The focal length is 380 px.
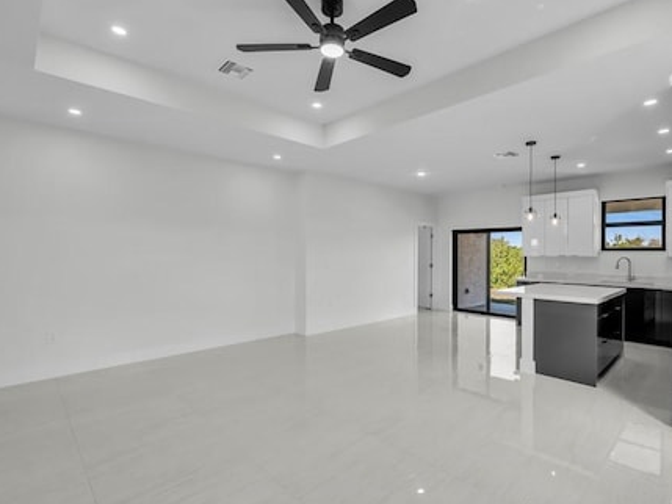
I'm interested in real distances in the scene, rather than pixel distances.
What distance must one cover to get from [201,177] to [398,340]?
149 inches

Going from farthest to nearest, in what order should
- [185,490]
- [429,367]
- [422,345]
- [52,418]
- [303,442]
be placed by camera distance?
1. [422,345]
2. [429,367]
3. [52,418]
4. [303,442]
5. [185,490]

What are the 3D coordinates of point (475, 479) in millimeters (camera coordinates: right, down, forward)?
(852, 1372, 2241)

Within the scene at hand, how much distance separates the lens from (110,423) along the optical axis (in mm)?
3276

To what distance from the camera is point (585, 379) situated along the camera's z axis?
3779 millimetres

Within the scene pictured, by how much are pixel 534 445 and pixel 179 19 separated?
156 inches

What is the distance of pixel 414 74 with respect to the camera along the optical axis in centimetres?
348

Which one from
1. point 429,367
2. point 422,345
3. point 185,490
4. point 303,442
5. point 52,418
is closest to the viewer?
point 185,490

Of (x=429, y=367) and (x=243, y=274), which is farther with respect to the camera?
(x=243, y=274)

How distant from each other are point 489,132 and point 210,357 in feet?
14.6

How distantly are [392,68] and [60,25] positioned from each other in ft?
8.10

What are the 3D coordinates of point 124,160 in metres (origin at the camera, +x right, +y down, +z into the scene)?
(-2.56, -1.13, 4.98)

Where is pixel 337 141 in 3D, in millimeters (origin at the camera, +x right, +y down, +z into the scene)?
(53, -1379, 4800)

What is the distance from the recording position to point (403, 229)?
821 centimetres

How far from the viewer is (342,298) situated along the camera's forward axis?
7.02 metres

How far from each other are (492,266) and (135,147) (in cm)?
733

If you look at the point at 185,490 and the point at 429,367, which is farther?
the point at 429,367

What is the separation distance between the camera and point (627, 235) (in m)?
6.02

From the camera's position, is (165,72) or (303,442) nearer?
(303,442)

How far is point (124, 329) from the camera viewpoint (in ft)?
16.3

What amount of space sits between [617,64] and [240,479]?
12.6ft

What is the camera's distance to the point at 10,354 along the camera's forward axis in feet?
14.0

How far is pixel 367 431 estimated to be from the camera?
9.61 feet
